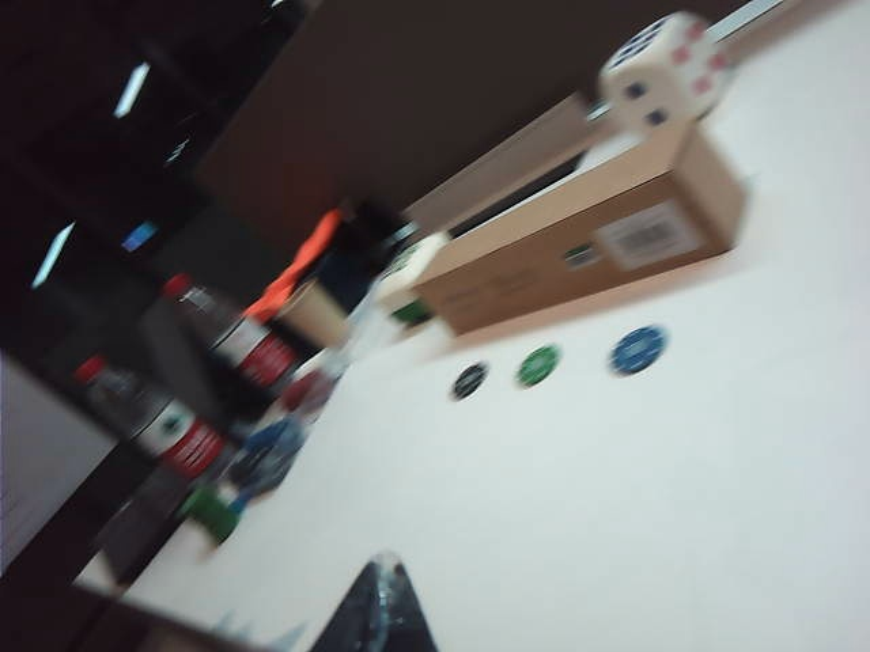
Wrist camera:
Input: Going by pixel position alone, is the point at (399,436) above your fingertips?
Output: yes
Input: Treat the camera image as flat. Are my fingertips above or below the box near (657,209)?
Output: below
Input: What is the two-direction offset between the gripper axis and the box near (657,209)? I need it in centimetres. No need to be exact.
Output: 14 right / 6 down
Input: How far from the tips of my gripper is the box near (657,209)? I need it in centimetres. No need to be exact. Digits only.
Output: 35
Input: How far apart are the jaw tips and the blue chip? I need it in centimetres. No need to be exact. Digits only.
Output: 31
